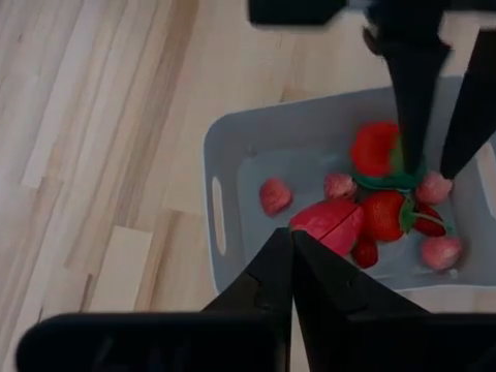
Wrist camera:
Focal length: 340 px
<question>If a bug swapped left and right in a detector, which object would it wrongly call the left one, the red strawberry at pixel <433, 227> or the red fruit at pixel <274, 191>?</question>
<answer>The red strawberry</answer>
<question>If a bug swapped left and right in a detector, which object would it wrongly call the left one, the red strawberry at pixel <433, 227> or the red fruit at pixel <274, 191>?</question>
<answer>The red strawberry</answer>
